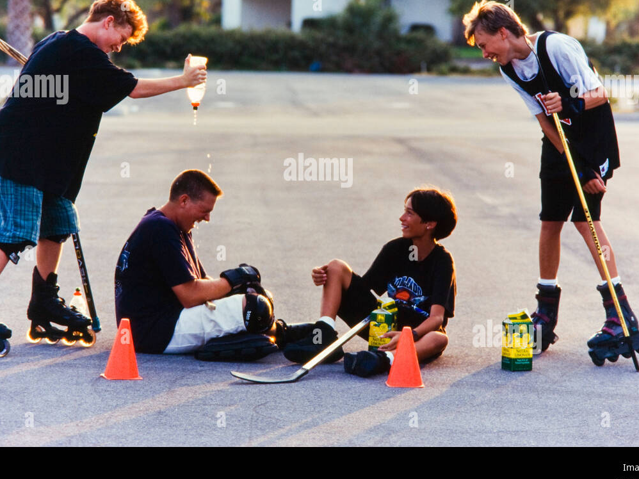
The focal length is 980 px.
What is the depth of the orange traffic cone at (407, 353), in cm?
518.4
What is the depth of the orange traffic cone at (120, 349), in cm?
512.9
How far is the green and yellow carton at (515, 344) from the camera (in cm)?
553.5
